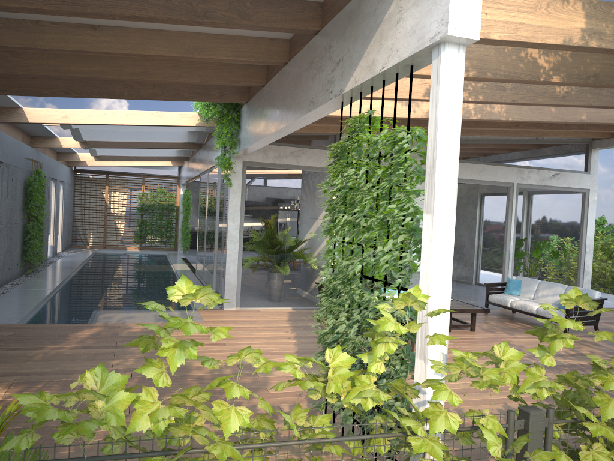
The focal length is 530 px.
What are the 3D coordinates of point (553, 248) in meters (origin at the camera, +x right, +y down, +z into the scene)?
(5.37, 0.40, 11.58)

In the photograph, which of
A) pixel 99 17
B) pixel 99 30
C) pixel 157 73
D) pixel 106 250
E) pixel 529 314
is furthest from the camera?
pixel 106 250

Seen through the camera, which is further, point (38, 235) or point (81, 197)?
point (81, 197)

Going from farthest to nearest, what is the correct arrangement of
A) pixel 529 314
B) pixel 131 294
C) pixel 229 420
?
1. pixel 131 294
2. pixel 529 314
3. pixel 229 420

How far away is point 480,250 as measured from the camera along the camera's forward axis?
1103cm

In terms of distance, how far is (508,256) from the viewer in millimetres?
11191

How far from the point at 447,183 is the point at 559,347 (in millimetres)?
983

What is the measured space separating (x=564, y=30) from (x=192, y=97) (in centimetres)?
518

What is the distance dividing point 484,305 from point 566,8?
7787 mm

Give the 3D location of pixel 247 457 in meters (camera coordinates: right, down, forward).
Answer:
(-0.23, 0.88, 2.06)

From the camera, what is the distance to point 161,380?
1.88 metres

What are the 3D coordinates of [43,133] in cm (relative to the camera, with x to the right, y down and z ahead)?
(-638, -235, 1288)

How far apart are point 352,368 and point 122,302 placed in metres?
7.37

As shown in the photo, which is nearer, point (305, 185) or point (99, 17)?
point (99, 17)

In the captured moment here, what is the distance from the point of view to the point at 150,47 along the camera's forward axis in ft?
17.9

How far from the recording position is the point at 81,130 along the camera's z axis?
12200 mm

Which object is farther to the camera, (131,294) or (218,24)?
(131,294)

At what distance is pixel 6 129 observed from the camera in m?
10.9

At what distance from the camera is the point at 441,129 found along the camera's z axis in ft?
9.37

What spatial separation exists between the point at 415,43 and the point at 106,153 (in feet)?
50.8

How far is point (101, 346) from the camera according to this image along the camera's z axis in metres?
6.55

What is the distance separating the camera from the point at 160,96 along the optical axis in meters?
7.69

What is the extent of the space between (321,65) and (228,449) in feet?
11.7
